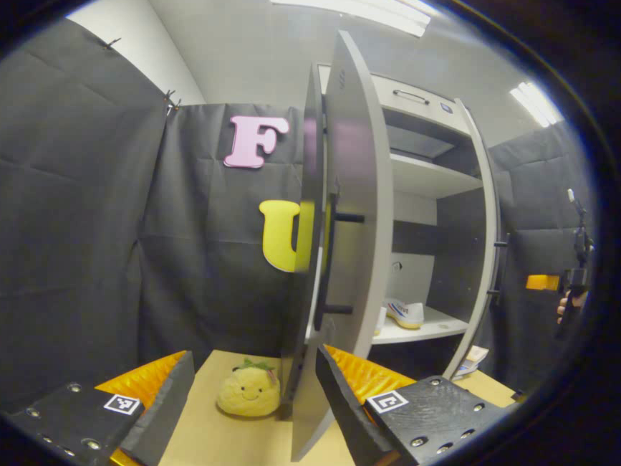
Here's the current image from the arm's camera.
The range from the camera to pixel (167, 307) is 82 cm.
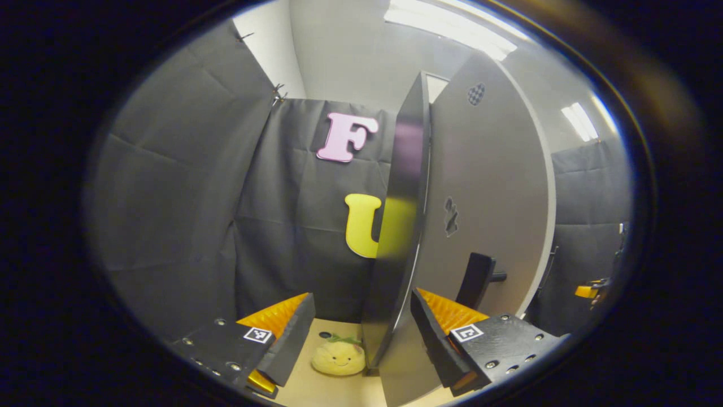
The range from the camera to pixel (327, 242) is 82 cm.
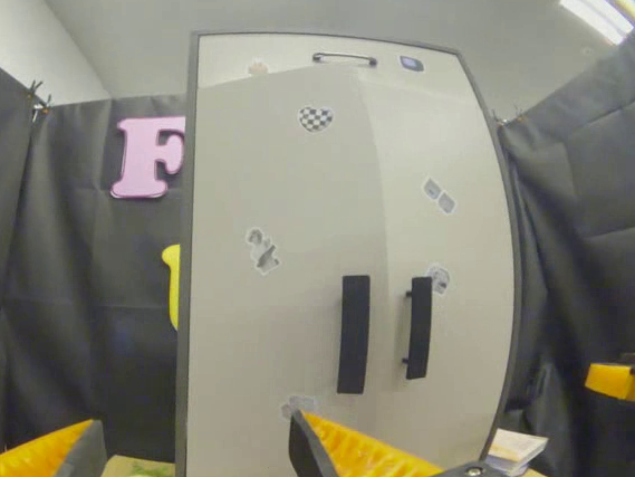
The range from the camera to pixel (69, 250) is 89 cm.
